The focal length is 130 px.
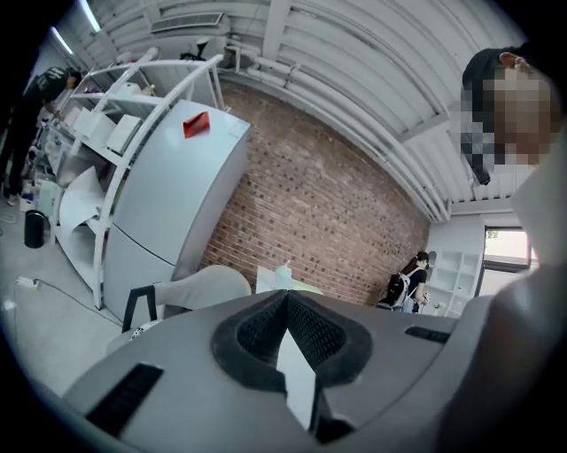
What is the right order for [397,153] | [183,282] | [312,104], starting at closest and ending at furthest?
1. [183,282]
2. [312,104]
3. [397,153]

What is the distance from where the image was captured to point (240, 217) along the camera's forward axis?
3.960 feet

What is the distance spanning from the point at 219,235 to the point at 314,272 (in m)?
1.024

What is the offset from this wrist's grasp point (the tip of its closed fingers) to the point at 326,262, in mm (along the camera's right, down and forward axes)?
(434, 359, 1298)

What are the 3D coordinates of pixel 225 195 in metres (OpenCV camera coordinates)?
(-0.452, -0.223, 0.939)

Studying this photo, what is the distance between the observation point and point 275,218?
128.1cm

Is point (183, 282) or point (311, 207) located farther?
point (311, 207)

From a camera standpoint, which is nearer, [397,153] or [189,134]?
[189,134]

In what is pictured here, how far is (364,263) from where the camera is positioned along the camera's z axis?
5.043 feet

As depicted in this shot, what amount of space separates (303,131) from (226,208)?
1.203 meters

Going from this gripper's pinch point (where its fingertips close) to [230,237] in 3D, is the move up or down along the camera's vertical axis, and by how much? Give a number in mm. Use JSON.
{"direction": "down", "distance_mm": 65}

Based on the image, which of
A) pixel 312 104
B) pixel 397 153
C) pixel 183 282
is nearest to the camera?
pixel 183 282

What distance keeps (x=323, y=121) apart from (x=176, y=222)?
1853 millimetres

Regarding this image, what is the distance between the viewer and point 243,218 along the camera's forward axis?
121.3 centimetres

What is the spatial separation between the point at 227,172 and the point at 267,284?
729 mm

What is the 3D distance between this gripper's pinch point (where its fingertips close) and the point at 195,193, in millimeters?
672

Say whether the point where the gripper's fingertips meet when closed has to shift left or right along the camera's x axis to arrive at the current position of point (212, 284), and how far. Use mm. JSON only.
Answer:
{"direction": "left", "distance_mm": 362}

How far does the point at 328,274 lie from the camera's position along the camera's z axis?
141.5 cm

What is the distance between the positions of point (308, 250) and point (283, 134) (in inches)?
50.32

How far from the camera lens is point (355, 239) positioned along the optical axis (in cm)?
149.9

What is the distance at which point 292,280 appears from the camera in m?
1.203

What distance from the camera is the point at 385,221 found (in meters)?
1.630

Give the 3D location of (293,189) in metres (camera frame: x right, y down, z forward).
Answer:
(0.077, -0.354, 1.324)

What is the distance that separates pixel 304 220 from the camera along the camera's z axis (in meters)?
1.349

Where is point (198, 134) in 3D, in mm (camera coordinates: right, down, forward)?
(-464, -476, 554)

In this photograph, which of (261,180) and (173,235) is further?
(261,180)

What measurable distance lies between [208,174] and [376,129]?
169.2 cm
